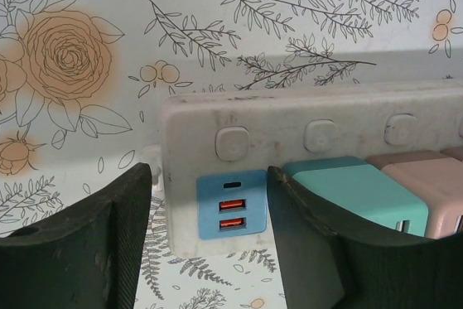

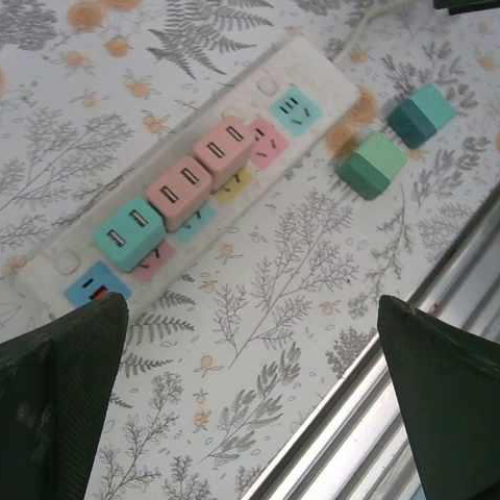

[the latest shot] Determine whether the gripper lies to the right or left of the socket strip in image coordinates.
right
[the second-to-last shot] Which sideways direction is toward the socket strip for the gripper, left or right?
right
